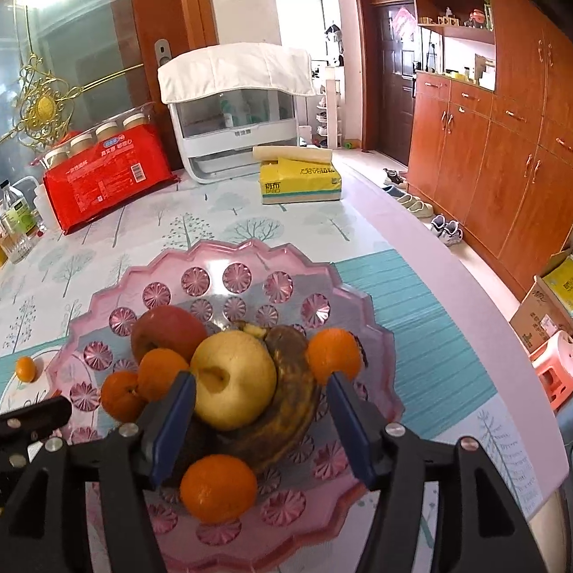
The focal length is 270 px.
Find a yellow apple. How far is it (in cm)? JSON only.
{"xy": [233, 369], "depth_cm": 17.3}
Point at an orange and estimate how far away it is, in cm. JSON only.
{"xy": [219, 487], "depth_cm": 12.2}
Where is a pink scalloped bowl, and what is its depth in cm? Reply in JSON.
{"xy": [251, 281], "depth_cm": 26.0}
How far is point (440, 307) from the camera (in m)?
0.263
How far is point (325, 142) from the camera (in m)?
2.783
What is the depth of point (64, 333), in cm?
30.0
